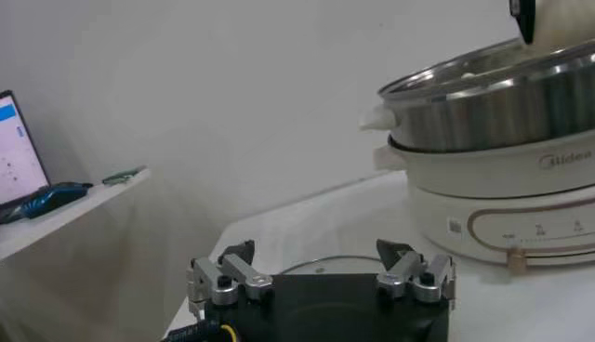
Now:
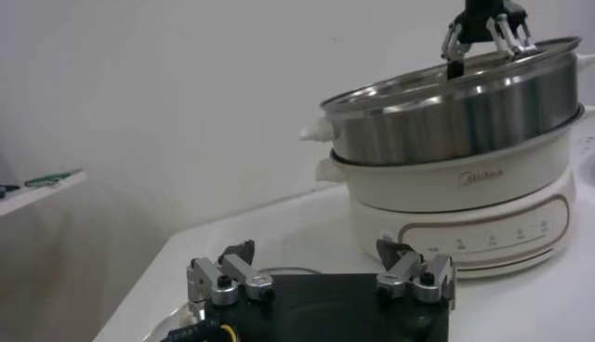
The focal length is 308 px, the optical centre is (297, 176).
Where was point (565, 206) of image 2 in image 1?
out of view
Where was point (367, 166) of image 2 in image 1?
[431, 154]
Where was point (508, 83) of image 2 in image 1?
[592, 59]
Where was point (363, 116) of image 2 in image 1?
[425, 103]
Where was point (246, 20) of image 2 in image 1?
[290, 13]
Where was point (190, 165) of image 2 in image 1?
[241, 159]
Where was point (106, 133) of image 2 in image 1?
[163, 132]
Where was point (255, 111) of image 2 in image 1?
[301, 103]
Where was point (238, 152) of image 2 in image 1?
[286, 144]
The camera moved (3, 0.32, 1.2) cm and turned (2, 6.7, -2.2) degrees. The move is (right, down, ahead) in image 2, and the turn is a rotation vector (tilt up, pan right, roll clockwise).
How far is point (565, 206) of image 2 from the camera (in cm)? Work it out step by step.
Match in image 1: out of view, so can't triangulate
Depth ≈ 31.6 cm
